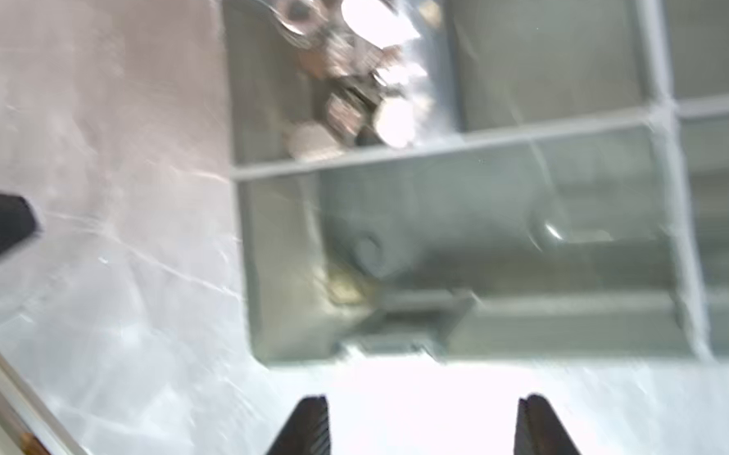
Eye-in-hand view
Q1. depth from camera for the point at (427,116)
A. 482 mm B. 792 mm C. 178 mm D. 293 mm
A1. C

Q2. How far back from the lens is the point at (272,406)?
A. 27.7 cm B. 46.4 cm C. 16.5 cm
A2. A

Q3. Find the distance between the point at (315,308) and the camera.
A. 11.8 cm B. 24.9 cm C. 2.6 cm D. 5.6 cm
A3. B

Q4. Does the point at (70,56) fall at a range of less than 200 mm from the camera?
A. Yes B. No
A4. B

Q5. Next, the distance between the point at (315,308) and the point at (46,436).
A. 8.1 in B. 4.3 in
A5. A

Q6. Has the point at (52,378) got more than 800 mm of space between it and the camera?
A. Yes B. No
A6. B

